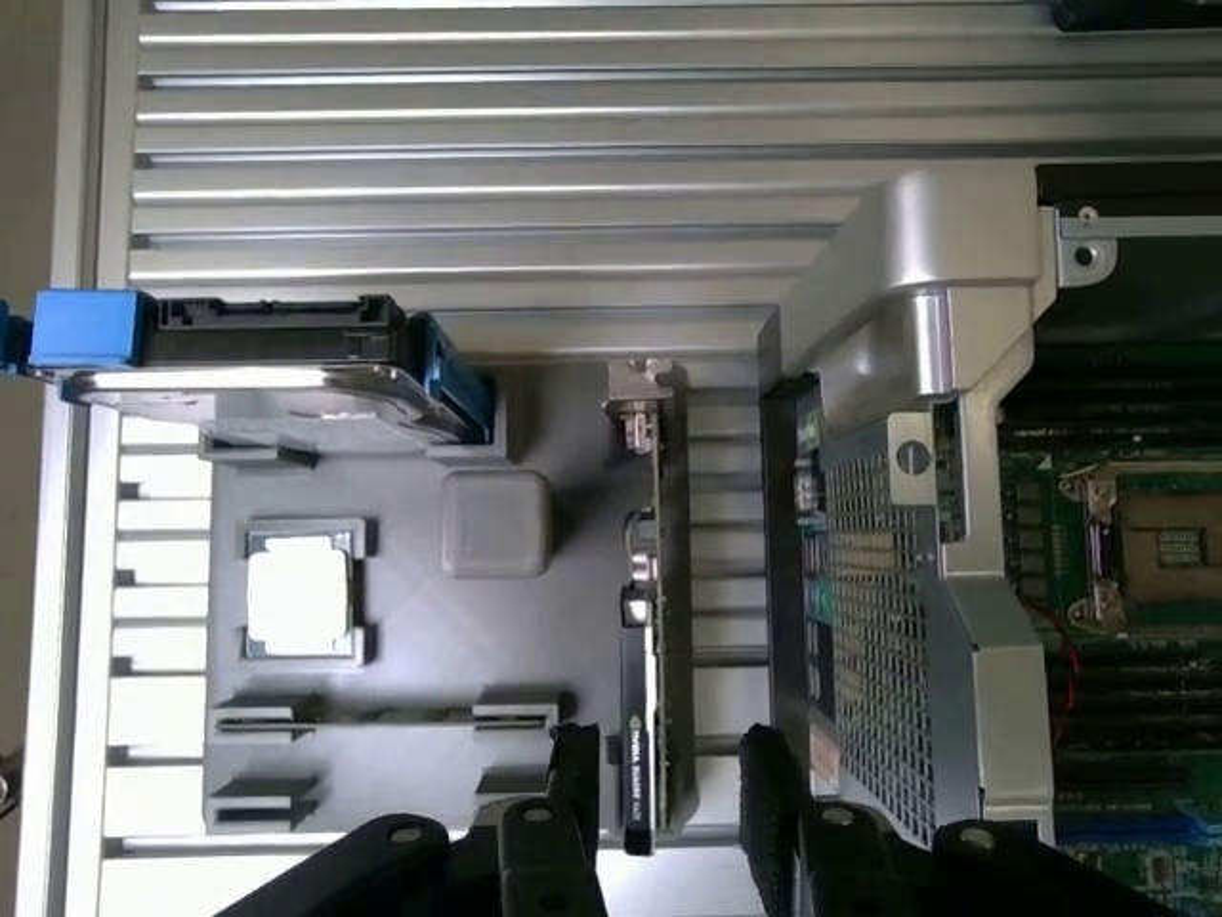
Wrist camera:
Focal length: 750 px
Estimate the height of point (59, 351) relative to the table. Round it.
About 0.16 m.
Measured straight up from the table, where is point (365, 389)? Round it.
About 0.14 m.
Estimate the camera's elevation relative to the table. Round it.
About 0.35 m.
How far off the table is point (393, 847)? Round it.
About 0.26 m.
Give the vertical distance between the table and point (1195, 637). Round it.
About 0.02 m.
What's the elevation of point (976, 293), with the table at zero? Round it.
About 0.17 m.
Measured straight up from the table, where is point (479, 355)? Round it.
About 0.00 m.
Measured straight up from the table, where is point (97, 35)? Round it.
About 0.00 m.
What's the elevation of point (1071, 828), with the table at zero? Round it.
About 0.02 m.
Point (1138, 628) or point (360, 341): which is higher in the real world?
Point (360, 341).
